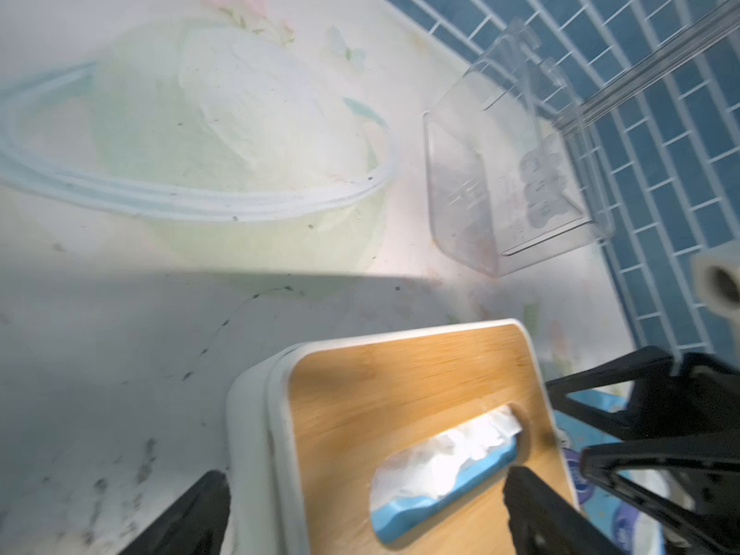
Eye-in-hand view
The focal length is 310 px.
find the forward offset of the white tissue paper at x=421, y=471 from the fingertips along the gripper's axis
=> Something like 2.3 centimetres.
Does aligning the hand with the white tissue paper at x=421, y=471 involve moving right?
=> Yep
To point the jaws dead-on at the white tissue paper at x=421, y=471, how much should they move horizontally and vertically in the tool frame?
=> Shift 2.3 centimetres right and 3.1 centimetres down.
